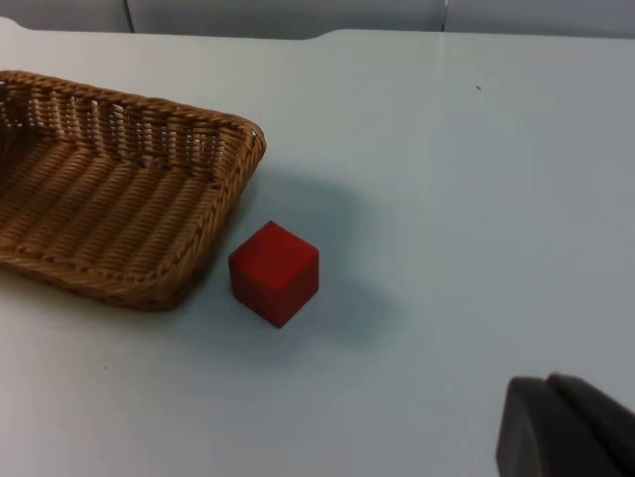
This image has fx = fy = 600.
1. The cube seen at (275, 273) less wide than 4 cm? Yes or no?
no
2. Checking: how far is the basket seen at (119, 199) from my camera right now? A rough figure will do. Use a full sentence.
Seen from the camera, the basket seen at (119, 199) lies at a depth of 54 cm.
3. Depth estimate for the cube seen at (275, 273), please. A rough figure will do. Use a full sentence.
The camera is separated from the cube seen at (275, 273) by 43 cm.
